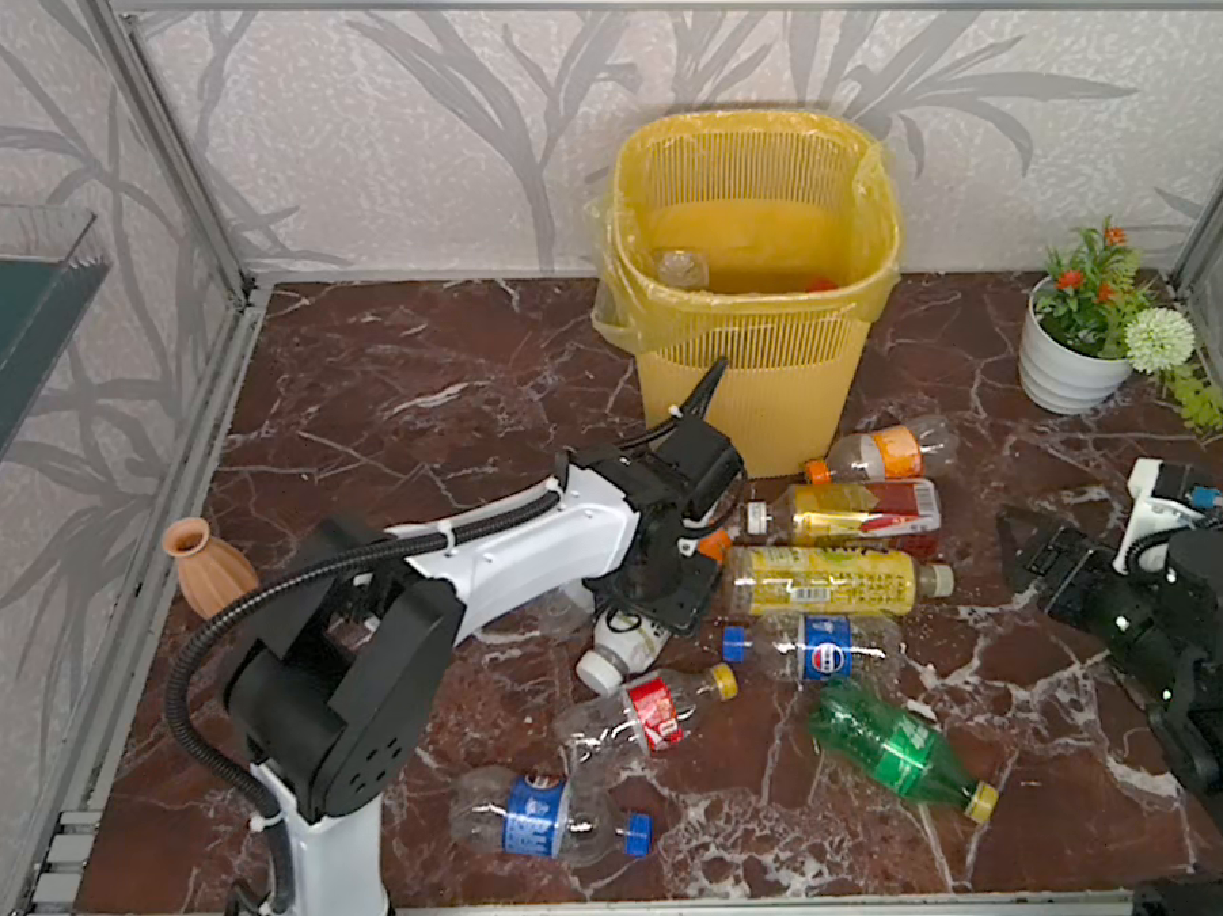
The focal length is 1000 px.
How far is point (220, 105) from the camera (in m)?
1.076
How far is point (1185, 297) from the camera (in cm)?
127.0
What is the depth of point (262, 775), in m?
0.534
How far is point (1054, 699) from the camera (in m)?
0.901
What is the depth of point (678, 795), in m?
0.846
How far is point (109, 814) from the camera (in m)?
0.841
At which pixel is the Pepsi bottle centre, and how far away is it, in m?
(802, 646), 0.871 m
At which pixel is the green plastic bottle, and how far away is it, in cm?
(904, 749), 81.2 cm
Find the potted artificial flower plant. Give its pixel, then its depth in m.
(1098, 316), 1.000 m
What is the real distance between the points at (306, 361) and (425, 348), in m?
0.136
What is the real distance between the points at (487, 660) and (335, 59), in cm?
62.7
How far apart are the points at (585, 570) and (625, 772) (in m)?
0.311
